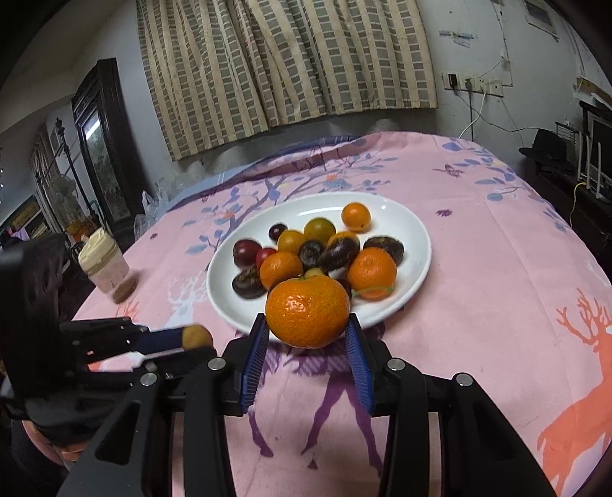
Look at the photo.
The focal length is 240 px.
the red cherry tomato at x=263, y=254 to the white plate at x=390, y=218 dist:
167 mm
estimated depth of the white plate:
290 mm
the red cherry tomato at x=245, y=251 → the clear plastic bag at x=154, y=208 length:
1280 mm
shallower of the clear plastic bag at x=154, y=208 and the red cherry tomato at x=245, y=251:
The red cherry tomato
